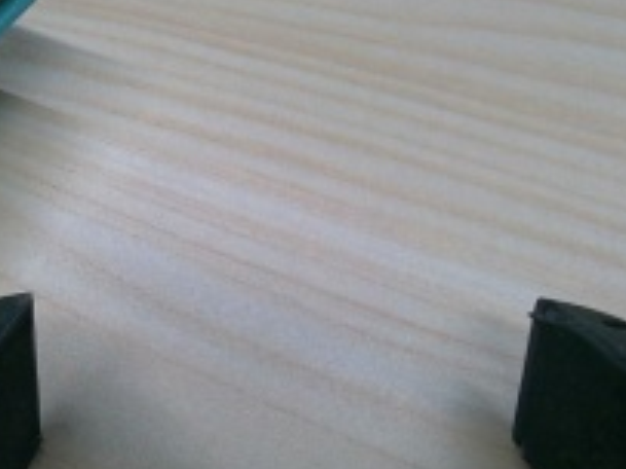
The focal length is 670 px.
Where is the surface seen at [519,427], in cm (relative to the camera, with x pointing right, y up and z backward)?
(3.0, -2.9, -10.3)

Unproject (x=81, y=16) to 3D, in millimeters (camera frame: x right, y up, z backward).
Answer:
(-52, 49, -148)

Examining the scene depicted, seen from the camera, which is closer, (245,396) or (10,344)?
(10,344)

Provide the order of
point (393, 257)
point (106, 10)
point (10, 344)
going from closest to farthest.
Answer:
point (10, 344) < point (393, 257) < point (106, 10)

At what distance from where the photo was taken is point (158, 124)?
0.436 feet

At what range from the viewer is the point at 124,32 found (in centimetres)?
14.7

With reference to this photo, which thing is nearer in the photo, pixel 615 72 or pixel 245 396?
pixel 245 396

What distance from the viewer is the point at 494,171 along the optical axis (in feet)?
0.447

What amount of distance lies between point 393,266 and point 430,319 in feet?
0.037

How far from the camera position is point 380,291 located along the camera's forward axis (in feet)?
0.385

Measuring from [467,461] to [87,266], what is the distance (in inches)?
2.72

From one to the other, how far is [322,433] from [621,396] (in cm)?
4.3

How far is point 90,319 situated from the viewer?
107 millimetres

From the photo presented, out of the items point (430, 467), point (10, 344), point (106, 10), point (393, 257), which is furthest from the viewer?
point (106, 10)

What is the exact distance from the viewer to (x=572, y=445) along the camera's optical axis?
0.270 ft

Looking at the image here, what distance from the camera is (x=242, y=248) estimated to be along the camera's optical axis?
11.9 centimetres

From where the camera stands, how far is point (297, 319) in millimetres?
112

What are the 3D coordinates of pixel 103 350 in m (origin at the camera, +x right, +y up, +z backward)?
(-0.034, -0.019, -0.104)

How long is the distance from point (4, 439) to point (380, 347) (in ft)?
0.200

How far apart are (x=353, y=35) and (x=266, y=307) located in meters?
0.071

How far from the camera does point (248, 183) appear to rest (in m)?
0.127

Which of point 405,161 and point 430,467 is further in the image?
point 405,161
